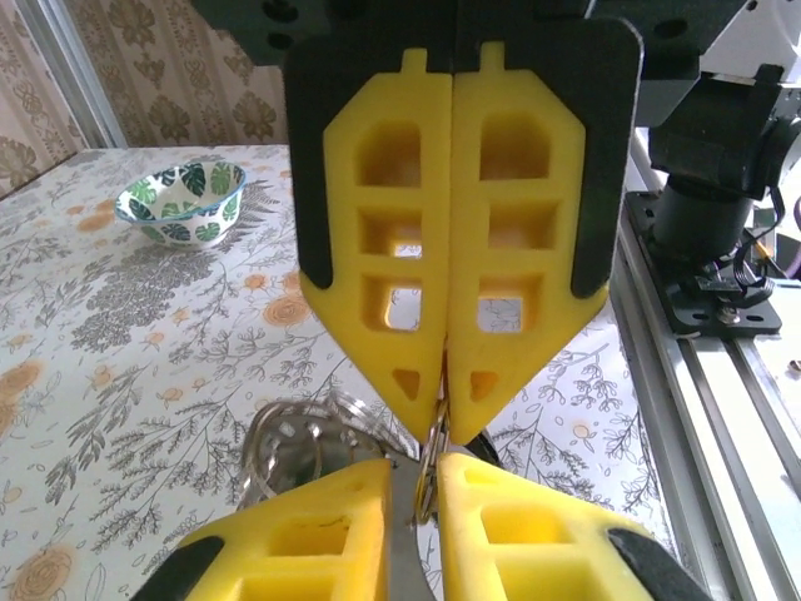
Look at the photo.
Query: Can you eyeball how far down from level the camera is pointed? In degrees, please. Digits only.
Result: 39
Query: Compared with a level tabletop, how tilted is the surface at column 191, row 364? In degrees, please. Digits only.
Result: 0
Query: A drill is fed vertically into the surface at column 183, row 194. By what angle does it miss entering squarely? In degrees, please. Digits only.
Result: 64
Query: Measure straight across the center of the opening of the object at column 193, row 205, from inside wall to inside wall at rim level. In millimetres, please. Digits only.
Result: 110
